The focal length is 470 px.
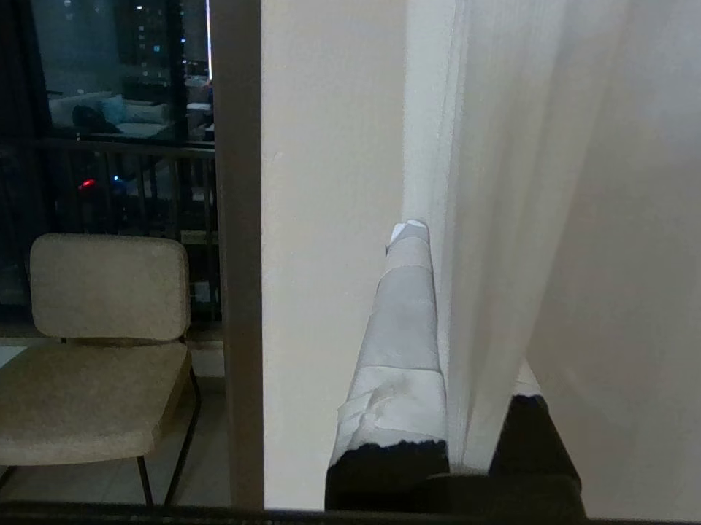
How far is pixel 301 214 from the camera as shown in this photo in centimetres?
27.4

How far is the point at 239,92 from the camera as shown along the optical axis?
0.838ft

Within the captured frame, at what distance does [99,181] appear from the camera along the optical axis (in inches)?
72.49

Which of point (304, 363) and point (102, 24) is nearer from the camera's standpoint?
point (304, 363)

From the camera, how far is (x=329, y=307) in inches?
11.37

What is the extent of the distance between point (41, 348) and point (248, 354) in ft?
5.788

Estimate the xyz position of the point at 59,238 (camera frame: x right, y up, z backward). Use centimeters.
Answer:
(-98.2, 8.3, -168.3)

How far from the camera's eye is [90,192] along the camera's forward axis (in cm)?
185.8

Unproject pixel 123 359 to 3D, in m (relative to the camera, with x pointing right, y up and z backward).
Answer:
(-0.777, -0.335, -1.684)

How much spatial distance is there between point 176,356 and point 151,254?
368 millimetres

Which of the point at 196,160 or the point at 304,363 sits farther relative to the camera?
the point at 196,160

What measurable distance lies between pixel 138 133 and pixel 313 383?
5.708ft

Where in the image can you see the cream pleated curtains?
[507,219]

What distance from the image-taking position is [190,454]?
1.779 m

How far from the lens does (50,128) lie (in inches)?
69.37

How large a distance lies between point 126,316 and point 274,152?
169.7cm

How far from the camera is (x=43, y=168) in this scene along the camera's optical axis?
1.814 metres
